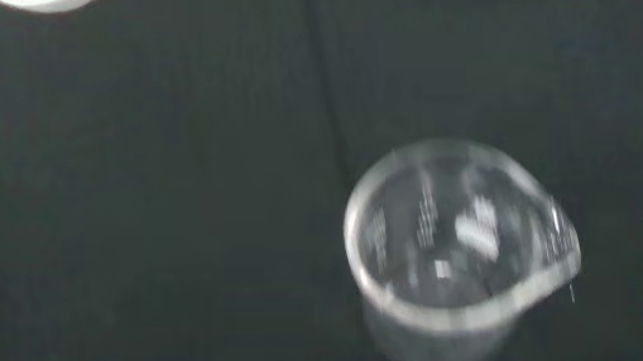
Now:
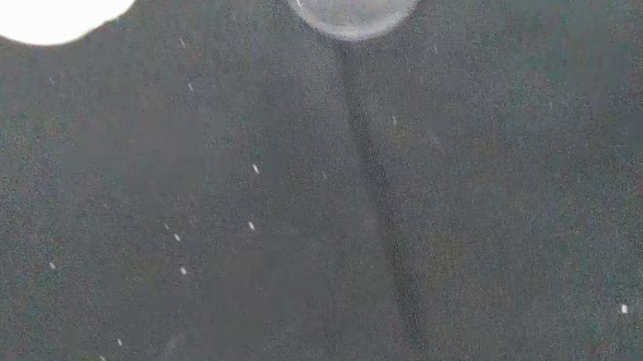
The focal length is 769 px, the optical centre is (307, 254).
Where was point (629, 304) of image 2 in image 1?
out of view
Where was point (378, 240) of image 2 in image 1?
out of view
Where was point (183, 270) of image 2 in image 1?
out of view
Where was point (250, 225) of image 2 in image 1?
out of view
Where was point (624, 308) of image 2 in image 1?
out of view
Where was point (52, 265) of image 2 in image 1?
out of view
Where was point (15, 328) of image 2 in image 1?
out of view
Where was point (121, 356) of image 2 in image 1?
out of view
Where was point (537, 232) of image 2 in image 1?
out of view
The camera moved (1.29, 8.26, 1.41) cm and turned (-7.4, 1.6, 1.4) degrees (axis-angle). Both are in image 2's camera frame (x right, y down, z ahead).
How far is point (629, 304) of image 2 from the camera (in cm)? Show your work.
In image 1: out of view, so can't triangulate
Depth ≈ 23.0 cm
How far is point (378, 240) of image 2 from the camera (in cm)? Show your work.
In image 1: out of view, so can't triangulate
Depth ≈ 24.1 cm
